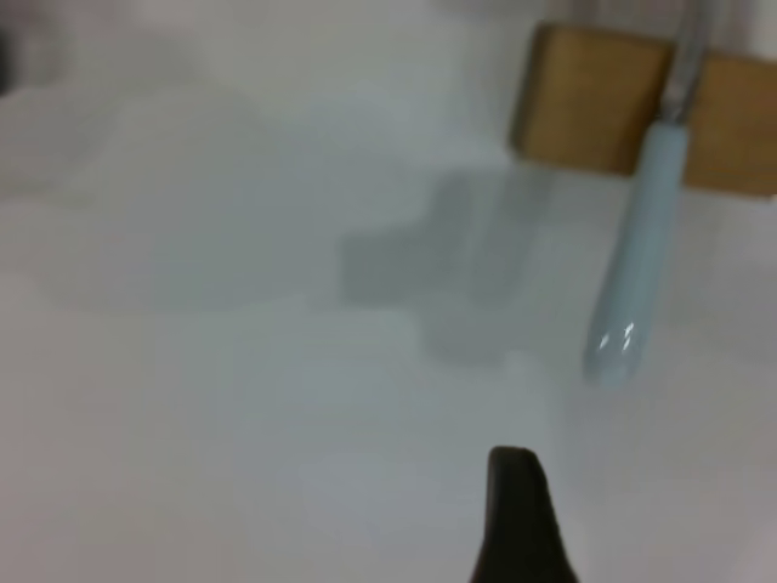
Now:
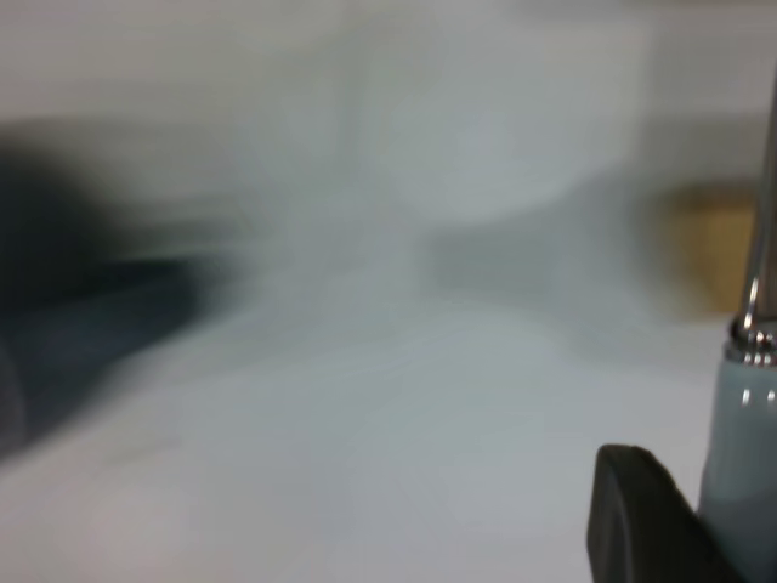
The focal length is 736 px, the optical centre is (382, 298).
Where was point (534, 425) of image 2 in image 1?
[337, 296]
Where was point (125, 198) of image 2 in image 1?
out of view
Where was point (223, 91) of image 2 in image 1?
out of view
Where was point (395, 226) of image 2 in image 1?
[198, 51]
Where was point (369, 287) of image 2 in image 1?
[165, 122]
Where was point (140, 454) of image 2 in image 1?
out of view
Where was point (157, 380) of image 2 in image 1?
out of view
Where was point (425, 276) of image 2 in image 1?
[230, 115]
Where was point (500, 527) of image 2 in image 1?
[294, 407]
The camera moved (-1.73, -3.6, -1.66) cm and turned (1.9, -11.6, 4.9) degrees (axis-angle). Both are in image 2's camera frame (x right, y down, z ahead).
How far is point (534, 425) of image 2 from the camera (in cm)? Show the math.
Match in image 1: (337, 296)
Lens distortion: small
With the camera's turn undone = (337, 296) rotated by (-1.9, 11.6, -4.9) degrees = (488, 318)
Parallax in y = 318 - 425 = -107 px
Pixels from centre = 318 - 298 = 20 px
Depth = (focal length × move down - pixels from centre × move ahead) / parallax = (736 × (-3.6) - 20 × (-1.66)) / (-107) = (-2649.6 - (-33.2)) / (-107) = -2616.4 / (-107) = 24.5 cm
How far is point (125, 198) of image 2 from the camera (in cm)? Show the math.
Match in image 1: out of view, so can't triangulate
Depth ≈ 24.5 cm
